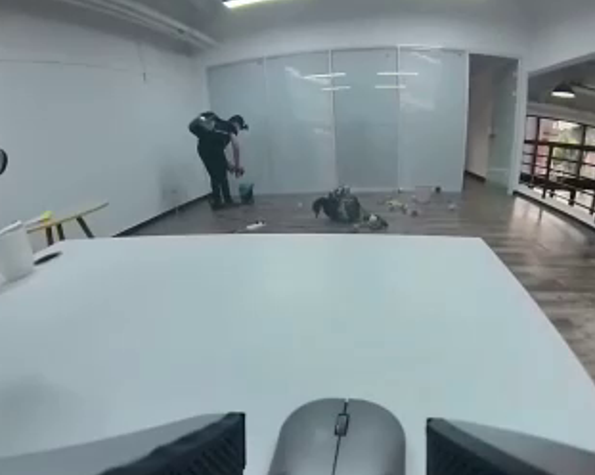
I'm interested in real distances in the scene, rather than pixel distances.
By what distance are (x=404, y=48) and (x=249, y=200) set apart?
10.267 feet

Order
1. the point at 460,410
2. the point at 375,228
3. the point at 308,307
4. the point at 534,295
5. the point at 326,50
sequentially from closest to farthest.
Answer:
the point at 460,410
the point at 308,307
the point at 534,295
the point at 375,228
the point at 326,50

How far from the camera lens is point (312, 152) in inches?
179.43

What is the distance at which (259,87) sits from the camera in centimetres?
445.7

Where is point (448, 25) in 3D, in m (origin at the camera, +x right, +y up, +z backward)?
(2.016, 3.107, -3.466)

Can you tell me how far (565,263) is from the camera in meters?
1.67

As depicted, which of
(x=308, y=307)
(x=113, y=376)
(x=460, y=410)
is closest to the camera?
(x=460, y=410)

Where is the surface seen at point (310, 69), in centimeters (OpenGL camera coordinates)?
(15.3, 251.5, -418.7)

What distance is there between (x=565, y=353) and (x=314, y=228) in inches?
107.81

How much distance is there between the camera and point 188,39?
3761 mm

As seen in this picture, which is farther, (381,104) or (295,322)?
(381,104)

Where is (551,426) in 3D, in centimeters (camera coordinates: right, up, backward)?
(14.4, -10.3, -10.5)

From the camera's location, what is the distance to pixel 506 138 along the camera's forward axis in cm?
388.6

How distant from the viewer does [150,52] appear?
355.3 centimetres

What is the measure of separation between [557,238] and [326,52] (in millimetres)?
3871

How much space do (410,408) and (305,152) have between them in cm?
467.6

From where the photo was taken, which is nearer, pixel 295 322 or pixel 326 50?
pixel 295 322

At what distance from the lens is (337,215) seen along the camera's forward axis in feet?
9.71

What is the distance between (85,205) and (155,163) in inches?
49.09

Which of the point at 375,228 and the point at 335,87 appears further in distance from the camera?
the point at 335,87

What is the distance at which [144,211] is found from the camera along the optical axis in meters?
3.65

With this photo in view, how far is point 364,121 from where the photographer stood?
422.4cm

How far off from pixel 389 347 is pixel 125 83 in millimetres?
4223
